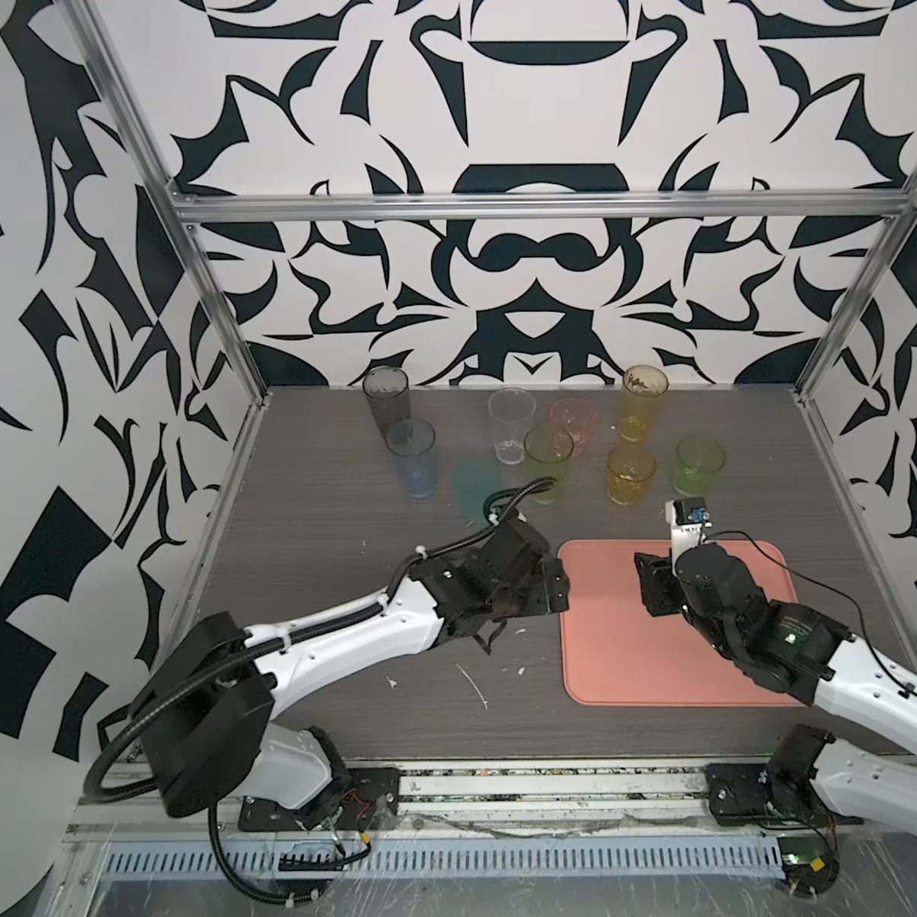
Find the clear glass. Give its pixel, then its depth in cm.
(511, 410), 103.1 cm
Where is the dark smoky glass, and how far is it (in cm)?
(387, 389), 111.7 cm
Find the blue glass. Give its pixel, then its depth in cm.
(415, 450), 95.4 cm
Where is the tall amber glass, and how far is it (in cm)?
(640, 395), 104.6 cm
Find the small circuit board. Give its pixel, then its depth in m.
(808, 866), 0.715 m
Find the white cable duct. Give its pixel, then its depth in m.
(578, 855), 0.717 m
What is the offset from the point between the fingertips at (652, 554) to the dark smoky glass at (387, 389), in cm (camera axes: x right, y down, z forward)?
-43.4, -26.1, 31.3
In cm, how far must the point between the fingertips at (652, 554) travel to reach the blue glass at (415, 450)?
41.0
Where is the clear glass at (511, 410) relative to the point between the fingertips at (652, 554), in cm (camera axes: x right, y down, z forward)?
-19.4, -21.4, 22.7
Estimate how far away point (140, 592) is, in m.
0.91
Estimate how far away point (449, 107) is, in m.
0.85
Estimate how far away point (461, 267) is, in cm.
106.3
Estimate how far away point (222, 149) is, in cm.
90.5
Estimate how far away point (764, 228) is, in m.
1.01
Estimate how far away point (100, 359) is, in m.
0.81
